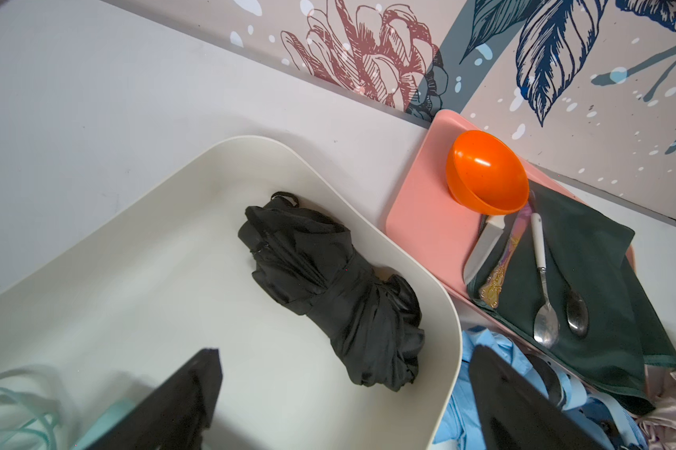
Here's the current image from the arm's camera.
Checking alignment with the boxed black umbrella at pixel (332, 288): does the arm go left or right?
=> left
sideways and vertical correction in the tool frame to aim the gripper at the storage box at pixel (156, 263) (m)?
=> 0.168 to the left / 0.060 down
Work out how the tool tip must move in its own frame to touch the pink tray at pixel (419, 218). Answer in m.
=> 0.094 to the right / 0.077 down / 0.237 forward
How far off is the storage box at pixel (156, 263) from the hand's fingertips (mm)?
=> 220
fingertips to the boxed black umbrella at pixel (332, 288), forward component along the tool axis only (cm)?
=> 10.1
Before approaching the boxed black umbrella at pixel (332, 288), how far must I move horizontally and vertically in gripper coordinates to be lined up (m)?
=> 0.011 to the left / 0.062 down
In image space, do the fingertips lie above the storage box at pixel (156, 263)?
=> No.
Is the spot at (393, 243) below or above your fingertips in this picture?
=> Above.
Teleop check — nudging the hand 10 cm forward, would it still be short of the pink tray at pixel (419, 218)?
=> Yes.
